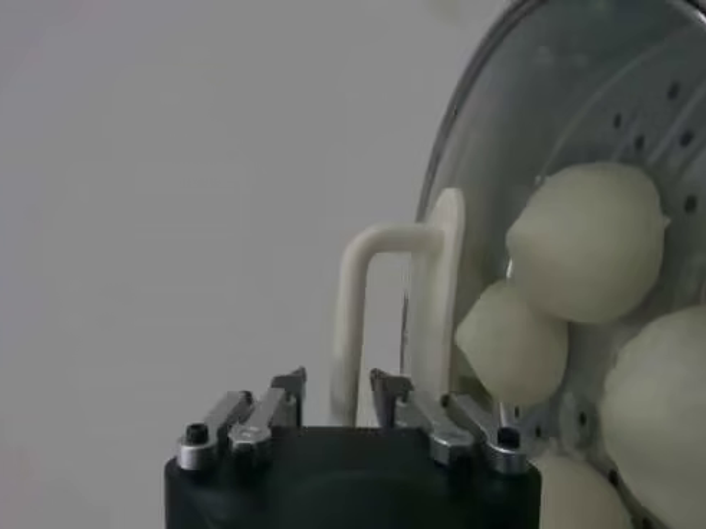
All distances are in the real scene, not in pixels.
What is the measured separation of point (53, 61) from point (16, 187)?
0.467 feet

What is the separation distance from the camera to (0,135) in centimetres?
48.0

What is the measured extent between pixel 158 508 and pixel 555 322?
1.593ft

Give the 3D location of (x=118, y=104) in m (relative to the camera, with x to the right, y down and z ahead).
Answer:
(-0.256, -0.175, 0.499)

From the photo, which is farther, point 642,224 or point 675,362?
point 642,224

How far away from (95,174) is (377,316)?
0.352m

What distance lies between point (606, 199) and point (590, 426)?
138 mm

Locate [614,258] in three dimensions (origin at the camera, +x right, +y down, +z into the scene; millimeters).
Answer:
(116, -3, 217)

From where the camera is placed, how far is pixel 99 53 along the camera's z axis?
494 mm

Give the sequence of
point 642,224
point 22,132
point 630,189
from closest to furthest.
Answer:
1. point 642,224
2. point 630,189
3. point 22,132

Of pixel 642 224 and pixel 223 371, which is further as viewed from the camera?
pixel 223 371

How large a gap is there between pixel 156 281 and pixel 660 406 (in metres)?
0.477

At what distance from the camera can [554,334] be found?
286 millimetres

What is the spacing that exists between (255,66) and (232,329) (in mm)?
294

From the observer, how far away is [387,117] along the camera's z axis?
0.536 meters

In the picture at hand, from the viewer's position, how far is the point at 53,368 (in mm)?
500

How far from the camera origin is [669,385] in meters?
0.159

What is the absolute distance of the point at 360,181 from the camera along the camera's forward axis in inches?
21.10

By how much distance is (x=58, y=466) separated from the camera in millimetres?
506

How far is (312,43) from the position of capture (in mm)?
523

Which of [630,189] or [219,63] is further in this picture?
[219,63]

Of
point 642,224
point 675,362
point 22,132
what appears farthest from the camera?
point 22,132

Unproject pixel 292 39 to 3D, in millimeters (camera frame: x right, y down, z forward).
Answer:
(-67, -249, 520)
